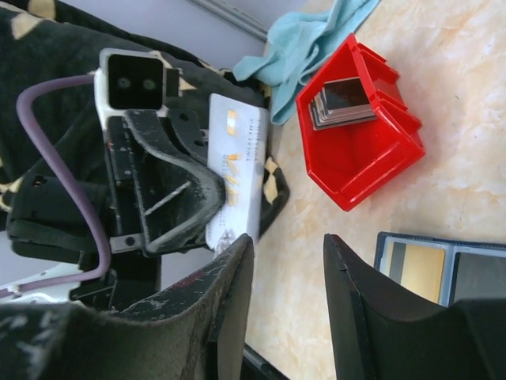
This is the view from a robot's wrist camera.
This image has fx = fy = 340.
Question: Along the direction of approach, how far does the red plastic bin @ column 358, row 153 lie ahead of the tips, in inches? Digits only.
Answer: 10

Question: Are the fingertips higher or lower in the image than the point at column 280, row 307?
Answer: higher

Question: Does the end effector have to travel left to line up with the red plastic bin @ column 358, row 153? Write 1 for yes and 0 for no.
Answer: 0

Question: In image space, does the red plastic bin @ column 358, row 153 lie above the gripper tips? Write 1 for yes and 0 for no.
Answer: 1

